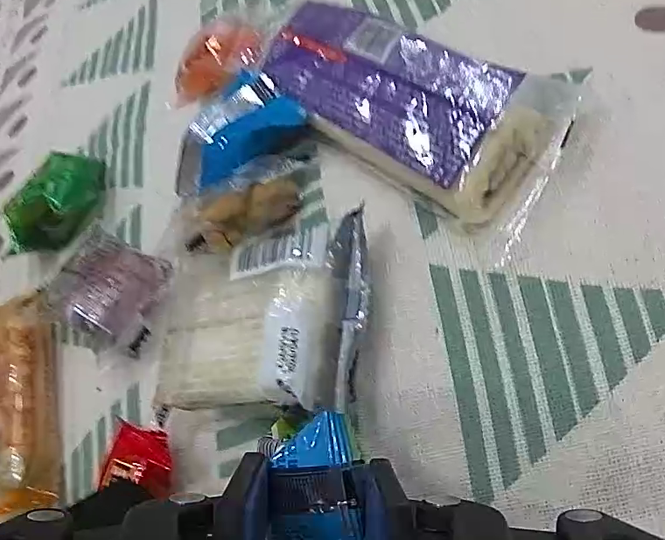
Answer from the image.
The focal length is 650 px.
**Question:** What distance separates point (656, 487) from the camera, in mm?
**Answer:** 138 mm

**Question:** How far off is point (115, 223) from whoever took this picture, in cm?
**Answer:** 27.5 cm

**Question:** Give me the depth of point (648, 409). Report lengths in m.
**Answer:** 0.148 m

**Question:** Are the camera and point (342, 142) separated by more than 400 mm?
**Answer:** no

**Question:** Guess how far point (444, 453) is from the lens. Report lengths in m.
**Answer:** 0.168 m

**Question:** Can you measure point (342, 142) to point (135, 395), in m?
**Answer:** 0.116 m

